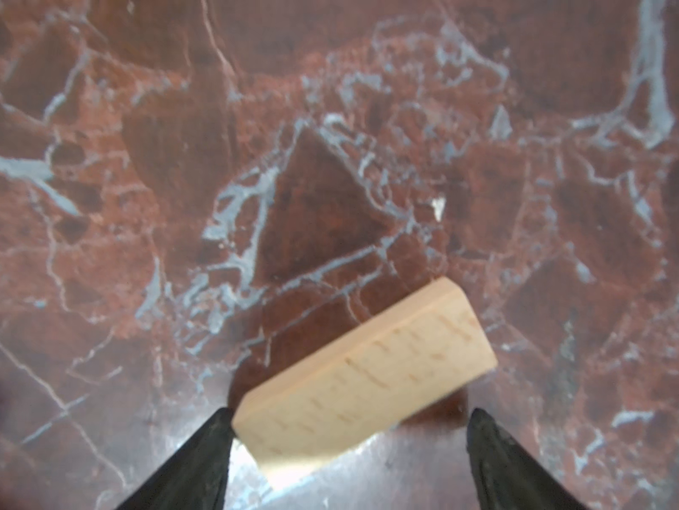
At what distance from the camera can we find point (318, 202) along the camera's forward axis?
9.0 centimetres

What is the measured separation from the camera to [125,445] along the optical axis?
0.100 metres

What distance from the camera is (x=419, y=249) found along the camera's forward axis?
9.2 centimetres

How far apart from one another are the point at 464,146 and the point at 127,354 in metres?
0.125

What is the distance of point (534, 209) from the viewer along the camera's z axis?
0.090 meters

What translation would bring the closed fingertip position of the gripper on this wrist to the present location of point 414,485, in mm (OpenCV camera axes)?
(26, 26, 8)

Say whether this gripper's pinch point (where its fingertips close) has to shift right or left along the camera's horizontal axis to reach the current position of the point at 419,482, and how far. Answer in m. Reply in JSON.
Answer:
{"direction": "right", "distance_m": 0.027}

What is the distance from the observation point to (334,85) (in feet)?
0.281

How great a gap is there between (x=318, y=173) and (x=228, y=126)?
0.030 m

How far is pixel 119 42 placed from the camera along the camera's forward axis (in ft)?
0.277

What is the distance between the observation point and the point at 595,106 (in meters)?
0.086

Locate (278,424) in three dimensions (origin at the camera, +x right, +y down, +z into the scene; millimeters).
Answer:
(-18, 48, 87)

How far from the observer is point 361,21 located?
83mm

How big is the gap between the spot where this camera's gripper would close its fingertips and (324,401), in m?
0.015

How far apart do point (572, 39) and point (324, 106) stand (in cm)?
7.6

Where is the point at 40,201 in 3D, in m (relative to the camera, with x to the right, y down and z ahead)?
(-0.091, -0.015, 0.090)

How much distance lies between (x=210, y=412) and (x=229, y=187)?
0.071 metres

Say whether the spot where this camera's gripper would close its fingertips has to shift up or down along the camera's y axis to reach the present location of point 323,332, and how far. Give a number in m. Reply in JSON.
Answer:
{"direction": "up", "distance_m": 0.027}

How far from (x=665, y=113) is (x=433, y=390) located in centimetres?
10.7

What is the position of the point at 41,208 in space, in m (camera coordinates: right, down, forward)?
(-0.091, -0.013, 0.090)

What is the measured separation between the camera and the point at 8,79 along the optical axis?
3.38 inches

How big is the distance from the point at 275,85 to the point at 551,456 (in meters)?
0.150
